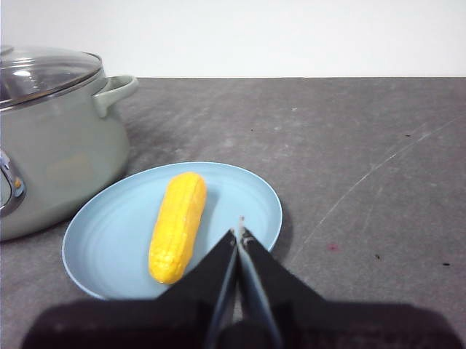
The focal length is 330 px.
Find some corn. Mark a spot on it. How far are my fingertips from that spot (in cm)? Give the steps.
Where the fingertips would meet: pixel (238, 236), depth ≈ 13.4 cm
Corn: pixel (178, 221), depth ≈ 28.2 cm
Forward = object depth - fingertip depth = 28.2 - 13.4 = 14.8 cm
Right of the fingertips ≈ -5.2 cm
Down from the fingertips ≈ 1.6 cm
Distance = sqrt(forward^2 + right^2 + down^2) = sqrt(14.8^2 + (-5.2)^2 + 1.6^2) = 15.8 cm
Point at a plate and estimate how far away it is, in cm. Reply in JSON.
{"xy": [109, 234], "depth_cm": 32.1}
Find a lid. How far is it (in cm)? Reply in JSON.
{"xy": [34, 73], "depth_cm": 42.1}
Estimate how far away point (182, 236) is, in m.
0.270
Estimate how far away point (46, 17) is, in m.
0.804
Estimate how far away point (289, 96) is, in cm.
63.8
